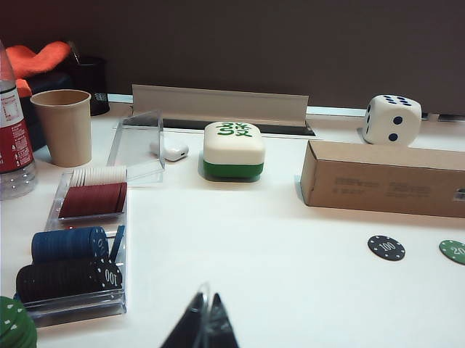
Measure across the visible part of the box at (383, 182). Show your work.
Real size ~ 8.9 cm
Opposite edges: (381, 211), (386, 145)
Size in the image = sqrt((386 - 381)**2 + (211 - 145)**2) = 66 px
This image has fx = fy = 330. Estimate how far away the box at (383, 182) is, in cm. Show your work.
Distance = focal length * real size / size in the image = 330 * 8.9 / 66 = 44.5 cm
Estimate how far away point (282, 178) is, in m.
0.486
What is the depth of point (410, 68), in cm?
71.1
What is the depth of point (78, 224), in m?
0.353
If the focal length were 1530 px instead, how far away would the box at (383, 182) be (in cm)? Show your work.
Distance = focal length * real size / size in the image = 1530 * 8.9 / 66 = 206.3 cm
